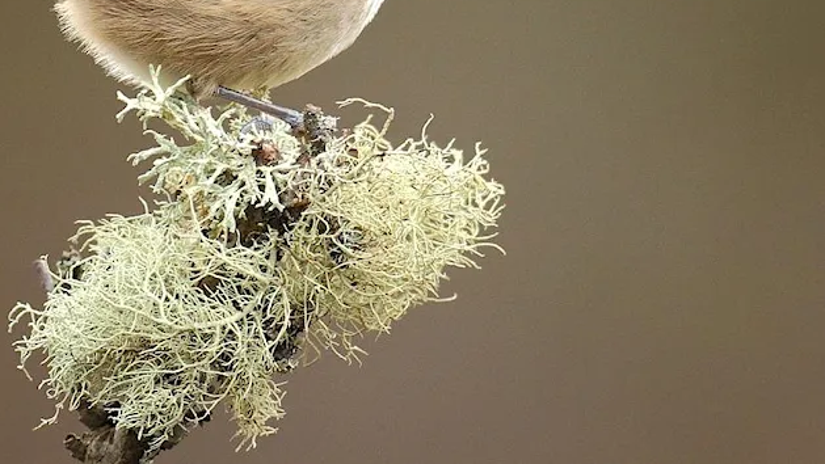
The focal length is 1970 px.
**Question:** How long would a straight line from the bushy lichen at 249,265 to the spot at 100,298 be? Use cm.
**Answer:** Approximately 2.3 centimeters.

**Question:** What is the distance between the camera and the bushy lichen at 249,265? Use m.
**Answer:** The camera is 0.287 meters from the bushy lichen at 249,265.

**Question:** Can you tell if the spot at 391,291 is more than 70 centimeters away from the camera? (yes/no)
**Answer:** No.

